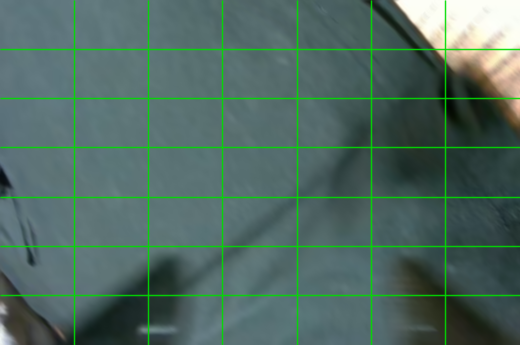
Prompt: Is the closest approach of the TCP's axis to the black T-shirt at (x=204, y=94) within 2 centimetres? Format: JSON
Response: {"estimate": false}

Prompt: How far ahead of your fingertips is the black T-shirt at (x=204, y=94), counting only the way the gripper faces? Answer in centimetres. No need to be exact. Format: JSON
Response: {"estimate_cm": 10}

